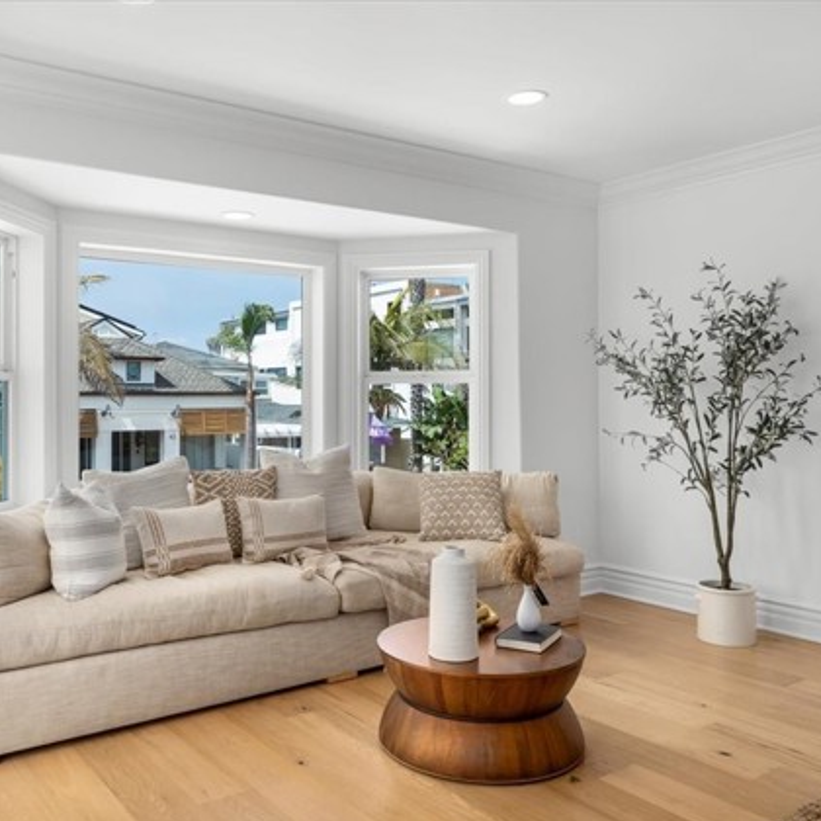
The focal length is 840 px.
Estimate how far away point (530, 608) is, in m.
2.94
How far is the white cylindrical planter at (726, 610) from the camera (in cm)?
414.5
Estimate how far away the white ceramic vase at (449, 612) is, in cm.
274.0
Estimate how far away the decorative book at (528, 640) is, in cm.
288.7
